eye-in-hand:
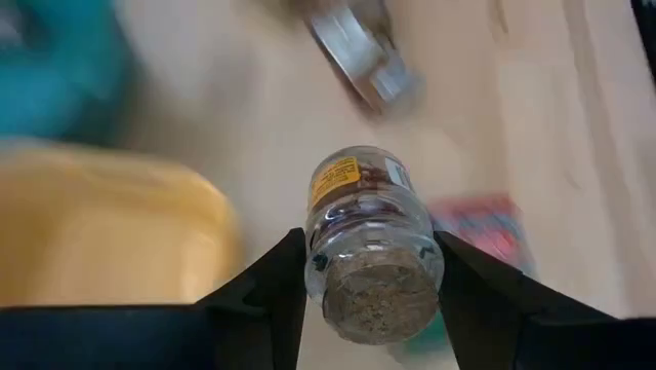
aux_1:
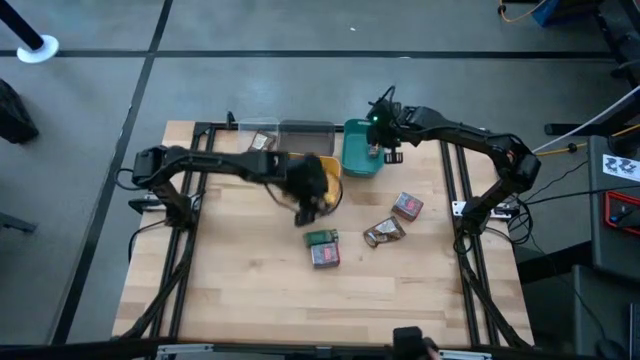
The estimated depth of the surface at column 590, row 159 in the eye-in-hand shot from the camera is 33 cm.
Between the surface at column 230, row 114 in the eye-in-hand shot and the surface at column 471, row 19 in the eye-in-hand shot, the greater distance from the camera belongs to the surface at column 471, row 19 in the eye-in-hand shot.
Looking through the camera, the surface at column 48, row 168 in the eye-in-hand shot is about 19 cm away.
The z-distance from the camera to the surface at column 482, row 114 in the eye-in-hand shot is 32 cm.
